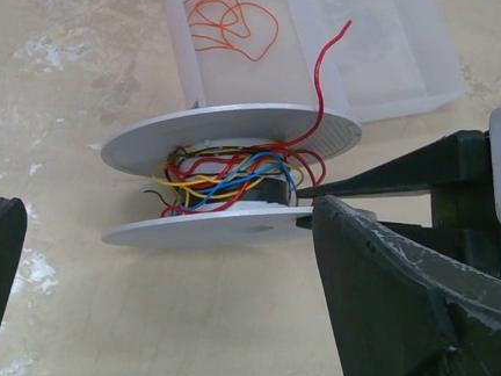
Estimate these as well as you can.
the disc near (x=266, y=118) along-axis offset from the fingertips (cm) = 12.8
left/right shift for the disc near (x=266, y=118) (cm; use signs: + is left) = -5.3
